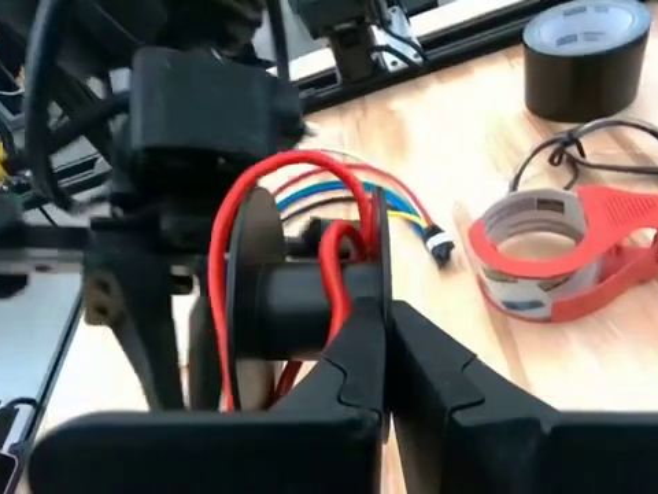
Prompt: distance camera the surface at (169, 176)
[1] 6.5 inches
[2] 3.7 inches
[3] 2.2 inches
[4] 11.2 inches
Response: 1

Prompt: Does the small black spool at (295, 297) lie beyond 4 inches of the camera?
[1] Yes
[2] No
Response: 1

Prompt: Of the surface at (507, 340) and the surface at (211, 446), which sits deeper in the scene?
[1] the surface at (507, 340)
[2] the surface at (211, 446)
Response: 1

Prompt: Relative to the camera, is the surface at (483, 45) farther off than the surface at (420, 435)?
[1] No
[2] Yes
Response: 2

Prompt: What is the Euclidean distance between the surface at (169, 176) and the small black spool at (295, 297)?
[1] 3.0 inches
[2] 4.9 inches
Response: 1

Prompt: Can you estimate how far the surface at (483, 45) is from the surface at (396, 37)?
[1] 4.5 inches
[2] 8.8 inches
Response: 1

